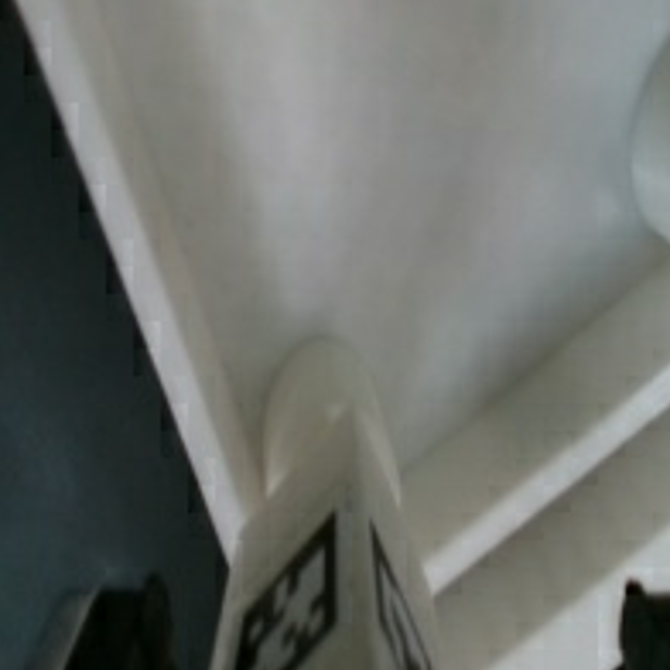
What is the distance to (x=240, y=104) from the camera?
0.447ft

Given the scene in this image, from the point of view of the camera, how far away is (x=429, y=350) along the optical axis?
0.157 m

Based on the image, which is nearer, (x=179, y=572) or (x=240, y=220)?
(x=240, y=220)

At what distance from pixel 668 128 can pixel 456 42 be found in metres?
0.057

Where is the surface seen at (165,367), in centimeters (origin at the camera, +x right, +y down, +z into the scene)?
(-3.7, 0.4, 12.1)

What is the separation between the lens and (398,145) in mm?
144

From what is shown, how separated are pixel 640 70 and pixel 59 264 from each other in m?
0.158

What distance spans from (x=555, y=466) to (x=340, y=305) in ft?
0.210

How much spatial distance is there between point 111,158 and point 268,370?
54 mm

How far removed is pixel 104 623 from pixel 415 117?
101mm

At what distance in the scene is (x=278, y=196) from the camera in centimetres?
14.2

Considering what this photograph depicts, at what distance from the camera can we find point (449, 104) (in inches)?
5.66

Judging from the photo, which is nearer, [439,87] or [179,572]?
[439,87]

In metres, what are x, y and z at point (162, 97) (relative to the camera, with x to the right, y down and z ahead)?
(-0.042, -0.032, 0.133)

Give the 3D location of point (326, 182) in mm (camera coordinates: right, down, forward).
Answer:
(-2, -23, 143)

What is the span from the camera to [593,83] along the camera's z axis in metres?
0.148

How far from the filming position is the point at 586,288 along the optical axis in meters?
0.159

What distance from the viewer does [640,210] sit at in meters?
0.156

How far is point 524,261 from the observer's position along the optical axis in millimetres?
156

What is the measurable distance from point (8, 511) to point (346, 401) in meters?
0.094
